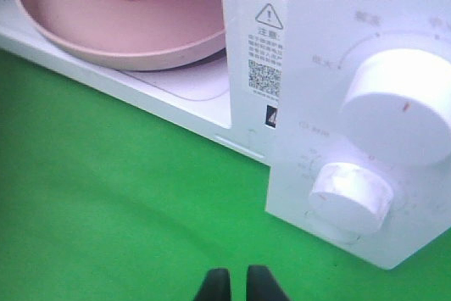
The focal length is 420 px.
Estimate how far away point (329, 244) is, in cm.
29.8
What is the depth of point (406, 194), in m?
0.185
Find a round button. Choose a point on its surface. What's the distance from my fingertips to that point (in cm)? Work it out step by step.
Where the fingertips would meet: pixel (229, 297), depth ≈ 12.0 cm
Round button: pixel (408, 99), depth ≈ 11.8 cm
Forward = object depth - fingertip depth = 11.8 - 12.0 = -0.2 cm
Right of the fingertips ≈ 4.9 cm
Down from the fingertips ≈ -5.5 cm
Total distance = sqrt(forward^2 + right^2 + down^2) = sqrt((-0.2)^2 + 4.9^2 + (-5.5)^2) = 7.4 cm
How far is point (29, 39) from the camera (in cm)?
35.3
